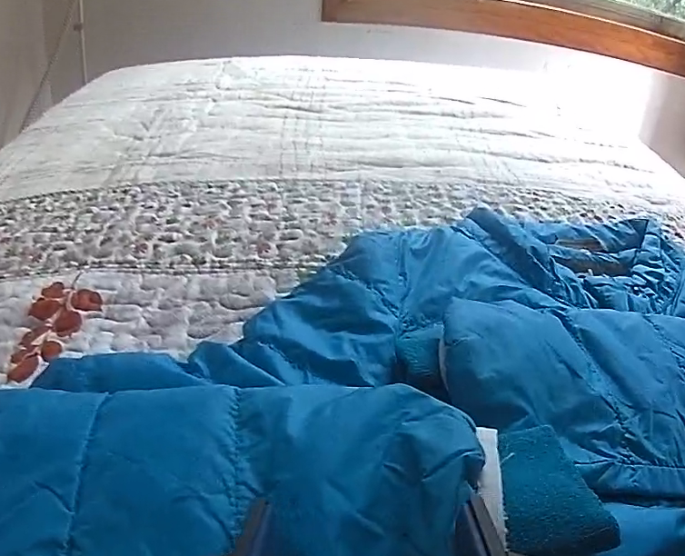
Checking the point at [662, 554] against the bed seen at [203, 178], the one with less depth is the point at [662, 554].
Comparing how far the point at [649, 91] and the point at [444, 72] are from the camera, the farther is the point at [649, 91].
The z-distance from the camera to the point at [613, 437] is 24 centimetres.
The segment joining the bed seen at [203, 178] and the point at [444, 72] has a length of 65 centimetres.
